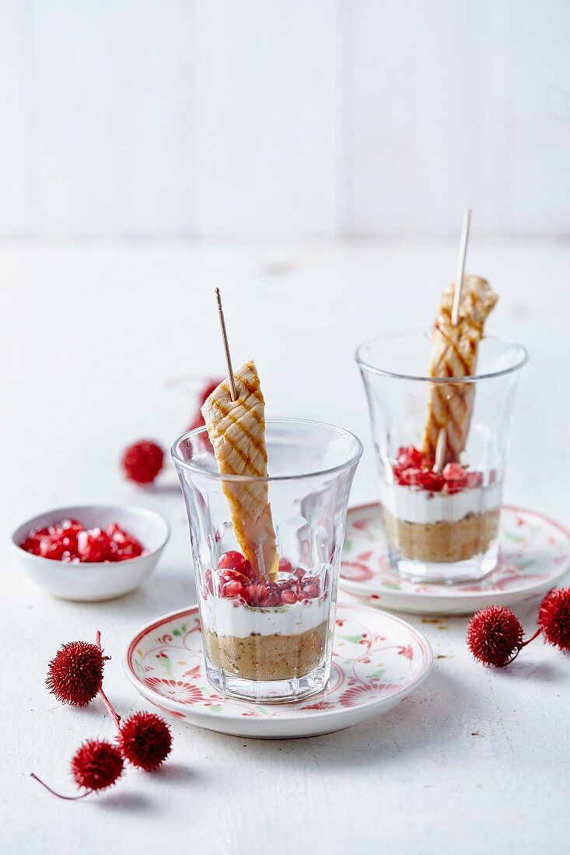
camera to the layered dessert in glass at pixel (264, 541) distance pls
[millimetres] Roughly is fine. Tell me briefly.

Maybe 650 millimetres.

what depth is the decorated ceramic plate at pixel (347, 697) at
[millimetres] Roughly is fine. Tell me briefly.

Approximately 648 millimetres.

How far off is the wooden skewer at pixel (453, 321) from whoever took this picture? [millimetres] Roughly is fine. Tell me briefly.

Maybe 753 millimetres.

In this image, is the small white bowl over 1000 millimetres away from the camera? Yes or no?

no

